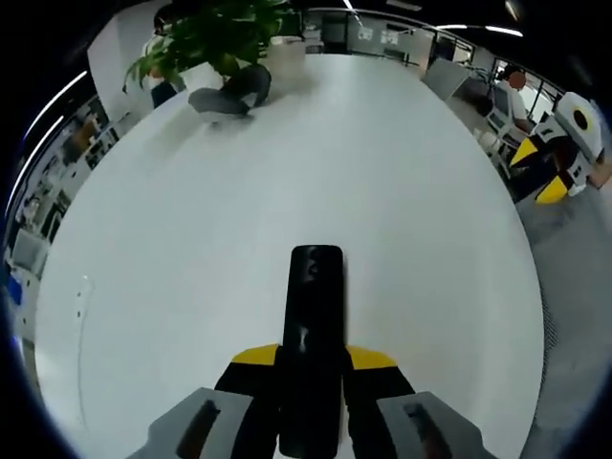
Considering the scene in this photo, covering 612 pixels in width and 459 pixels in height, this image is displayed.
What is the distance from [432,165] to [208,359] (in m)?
0.312

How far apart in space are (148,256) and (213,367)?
137mm

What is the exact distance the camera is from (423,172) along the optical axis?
208 millimetres

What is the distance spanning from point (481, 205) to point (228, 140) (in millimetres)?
360

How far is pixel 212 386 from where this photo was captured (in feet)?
0.354

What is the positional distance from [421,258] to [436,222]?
4.8 centimetres

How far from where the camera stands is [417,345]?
0.121 m

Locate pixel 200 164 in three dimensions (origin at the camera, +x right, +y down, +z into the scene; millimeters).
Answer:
(-158, -111, 226)

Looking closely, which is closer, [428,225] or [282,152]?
[428,225]

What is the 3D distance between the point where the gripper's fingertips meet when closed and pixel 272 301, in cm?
3.6

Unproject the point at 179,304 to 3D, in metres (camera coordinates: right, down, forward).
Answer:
(-0.117, 0.049, 0.138)

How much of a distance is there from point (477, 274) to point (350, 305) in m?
0.128

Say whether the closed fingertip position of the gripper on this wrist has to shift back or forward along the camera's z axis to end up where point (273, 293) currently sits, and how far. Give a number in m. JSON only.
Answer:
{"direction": "forward", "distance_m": 0.020}

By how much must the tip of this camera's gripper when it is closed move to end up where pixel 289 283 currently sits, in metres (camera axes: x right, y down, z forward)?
(-0.015, -0.026, 0.006)

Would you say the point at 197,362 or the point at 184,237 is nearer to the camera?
the point at 197,362

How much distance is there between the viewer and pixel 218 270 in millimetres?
153

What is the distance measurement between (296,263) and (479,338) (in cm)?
16.6

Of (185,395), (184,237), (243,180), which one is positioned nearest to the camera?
(185,395)

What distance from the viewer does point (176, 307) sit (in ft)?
0.449

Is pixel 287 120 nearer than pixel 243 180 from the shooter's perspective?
No

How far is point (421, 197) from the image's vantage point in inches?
7.37

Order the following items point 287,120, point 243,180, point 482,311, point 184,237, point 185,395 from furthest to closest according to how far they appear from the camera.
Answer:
point 287,120, point 243,180, point 184,237, point 482,311, point 185,395

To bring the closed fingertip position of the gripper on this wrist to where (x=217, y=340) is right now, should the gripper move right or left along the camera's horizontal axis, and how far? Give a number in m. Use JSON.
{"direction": "left", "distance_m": 0.071}

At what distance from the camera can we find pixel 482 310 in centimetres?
12.8

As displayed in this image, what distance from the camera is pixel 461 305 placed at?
13.3cm

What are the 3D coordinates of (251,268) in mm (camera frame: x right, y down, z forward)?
(-52, 17, 154)

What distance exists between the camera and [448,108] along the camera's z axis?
1.153ft
